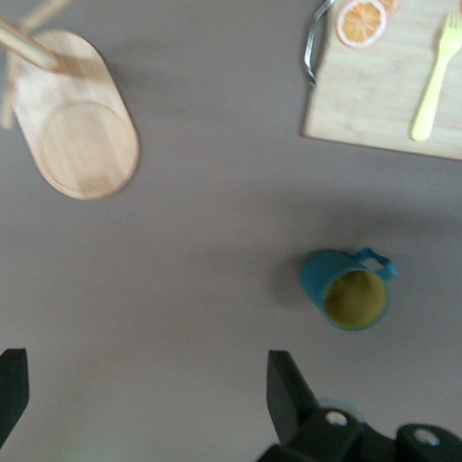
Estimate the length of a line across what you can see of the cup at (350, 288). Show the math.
True size ~ 9.8 cm
Edges: (306, 291), (388, 287)
Size in the image = sqrt((388 - 306)**2 + (291 - 287)**2) = 82 px
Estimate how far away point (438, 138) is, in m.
0.53
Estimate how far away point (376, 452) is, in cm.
10.0
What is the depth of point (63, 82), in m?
0.52
